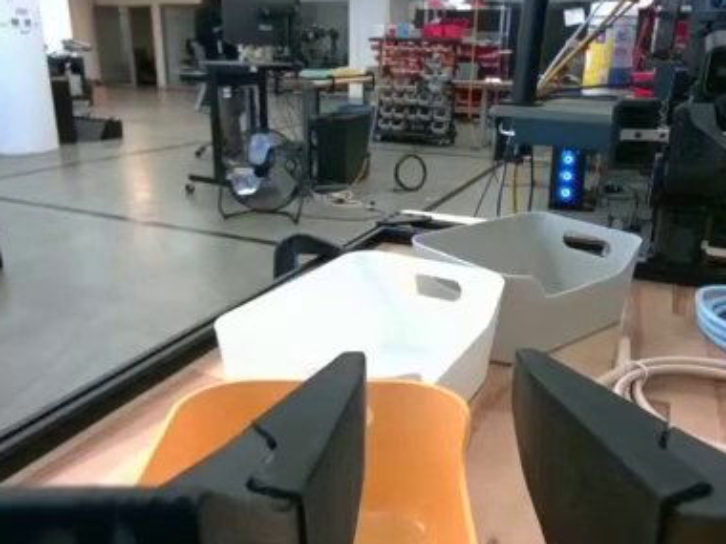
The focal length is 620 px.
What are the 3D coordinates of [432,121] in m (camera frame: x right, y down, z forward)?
(0.503, -1.082, 4.414)

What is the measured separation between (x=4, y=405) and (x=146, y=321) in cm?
51.5

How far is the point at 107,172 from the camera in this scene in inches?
156.44

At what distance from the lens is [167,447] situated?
0.269 meters

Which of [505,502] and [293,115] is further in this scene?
[293,115]

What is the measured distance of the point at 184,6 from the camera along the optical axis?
4.878 metres

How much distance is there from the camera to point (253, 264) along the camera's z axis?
260.5 centimetres

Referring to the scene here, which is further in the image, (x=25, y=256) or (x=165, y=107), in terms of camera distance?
(x=165, y=107)

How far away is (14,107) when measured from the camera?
4.323 meters

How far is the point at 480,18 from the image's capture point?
4.295m

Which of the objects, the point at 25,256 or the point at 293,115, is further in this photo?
the point at 293,115

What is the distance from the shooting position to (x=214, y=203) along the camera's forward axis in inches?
132.06

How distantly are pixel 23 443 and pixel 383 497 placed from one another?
0.703 feet

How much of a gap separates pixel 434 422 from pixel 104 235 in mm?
3019

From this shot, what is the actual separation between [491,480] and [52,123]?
4.944 metres

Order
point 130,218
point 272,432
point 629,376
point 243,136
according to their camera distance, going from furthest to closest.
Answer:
point 243,136 > point 130,218 > point 629,376 > point 272,432

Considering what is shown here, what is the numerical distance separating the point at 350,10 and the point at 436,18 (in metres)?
0.686

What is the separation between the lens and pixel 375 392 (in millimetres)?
310

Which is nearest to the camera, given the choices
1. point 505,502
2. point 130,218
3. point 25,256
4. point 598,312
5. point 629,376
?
point 505,502

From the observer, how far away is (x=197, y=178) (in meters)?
3.678

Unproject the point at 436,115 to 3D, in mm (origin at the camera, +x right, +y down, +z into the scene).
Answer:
(528, -1118, 4392)

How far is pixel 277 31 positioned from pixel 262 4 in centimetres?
16.7

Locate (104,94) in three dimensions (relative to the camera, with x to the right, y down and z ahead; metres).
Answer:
(-2.219, -1.527, 5.353)
